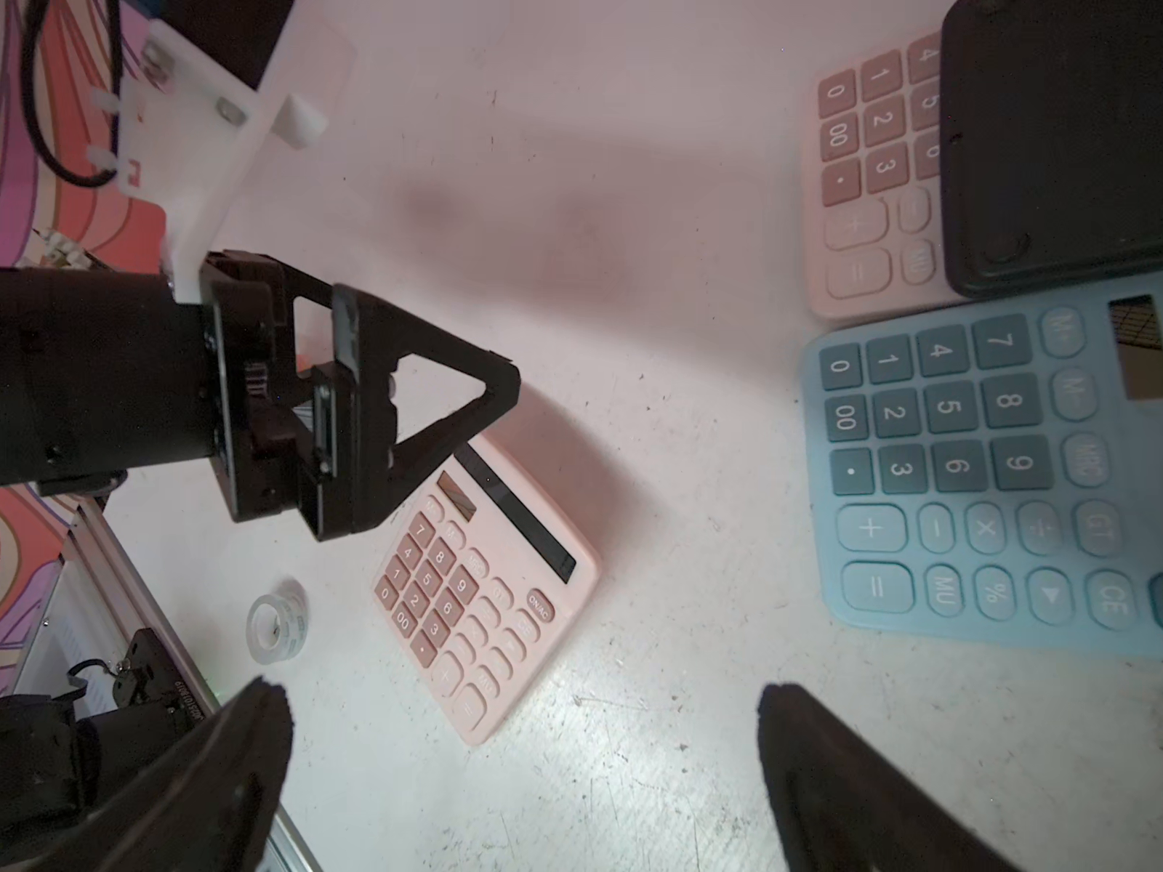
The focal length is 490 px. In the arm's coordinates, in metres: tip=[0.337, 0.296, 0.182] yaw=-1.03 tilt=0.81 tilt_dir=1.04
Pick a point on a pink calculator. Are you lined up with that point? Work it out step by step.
Pink calculator: at (485, 588)
Going straight down, the gripper lands at: (689, 618)
Error right in the picture ≈ -0.108 m
Error up in the picture ≈ 0.010 m
Picture right, in the arm's axes = (cos(yaw), sin(yaw)) = (cos(-1.03), sin(-1.03)) = (0.515, -0.857)
Picture up, in the arm's axes = (-sin(yaw), cos(yaw)) = (0.857, 0.515)
Move = error right × picture right + error up × picture up = -0.108 × (0.515, -0.857) + 0.010 × (0.857, 0.515) = (-0.047, 0.098) m
Goal = tip + move = (0.337, 0.296) + (-0.047, 0.098) = (0.290, 0.394) m
Length of the move = √((-0.047)² + 0.098²) = 0.109 m
Lined up (within 0.02 m)? 0.109 ≥ 0.02, so no
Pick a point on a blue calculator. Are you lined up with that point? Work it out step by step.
Blue calculator: at (991, 469)
Going straight down, the gripper lands at: (689, 618)
Error right in the picture ≈ 0.117 m
Error up in the picture ≈ 0.058 m
Picture right, in the arm's axes = (cos(yaw), sin(yaw)) = (cos(-1.03), sin(-1.03)) = (0.515, -0.857)
Picture up, in the arm's axes = (-sin(yaw), cos(yaw)) = (0.857, 0.515)
Move = error right × picture right + error up × picture up = 0.117 × (0.515, -0.857) + 0.058 × (0.857, 0.515) = (0.110, -0.070) m
Goal = tip + move = (0.337, 0.296) + (0.110, -0.070) = (0.447, 0.226) m
Length of the move = √(0.110² + (-0.070)²) = 0.130 m
Lined up (within 0.02 m)? 0.130 ≥ 0.02, so no
